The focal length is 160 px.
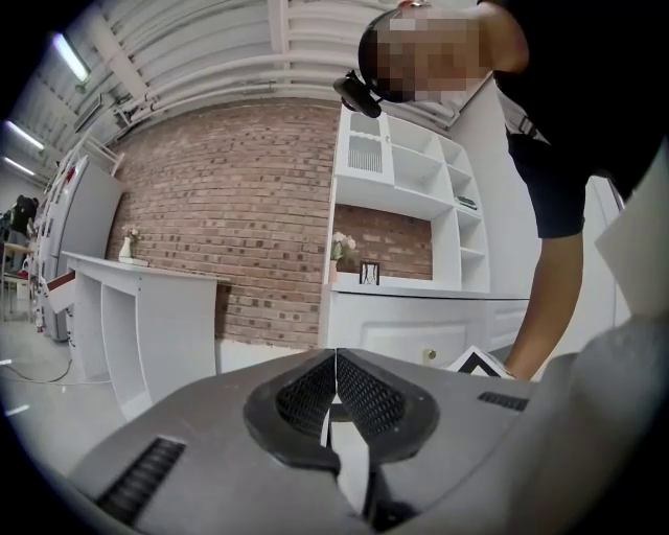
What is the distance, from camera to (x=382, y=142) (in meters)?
0.753

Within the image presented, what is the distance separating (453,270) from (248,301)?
122.6 cm

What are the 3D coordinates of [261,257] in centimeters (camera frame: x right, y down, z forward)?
(-45.8, -6.0, 91.9)

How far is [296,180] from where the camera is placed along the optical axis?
1005 millimetres

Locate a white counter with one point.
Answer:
(137, 315)

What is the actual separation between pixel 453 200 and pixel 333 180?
723mm

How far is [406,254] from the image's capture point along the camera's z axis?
1.052 metres

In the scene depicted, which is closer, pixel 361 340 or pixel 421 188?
pixel 361 340

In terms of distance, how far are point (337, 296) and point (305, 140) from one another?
1345mm

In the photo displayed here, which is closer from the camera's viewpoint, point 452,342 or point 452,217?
point 452,342

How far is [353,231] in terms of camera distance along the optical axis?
1.019m

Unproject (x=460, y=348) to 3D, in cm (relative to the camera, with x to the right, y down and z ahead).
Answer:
(30.3, 19.9, 30.0)

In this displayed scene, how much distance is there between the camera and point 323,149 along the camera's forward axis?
106.1cm

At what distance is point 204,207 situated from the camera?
35.26 inches

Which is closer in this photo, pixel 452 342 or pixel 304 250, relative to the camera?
pixel 452 342

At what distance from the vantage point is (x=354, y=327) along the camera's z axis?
0.273 meters

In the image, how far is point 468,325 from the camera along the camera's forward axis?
310 millimetres

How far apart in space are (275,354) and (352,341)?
81.4 cm
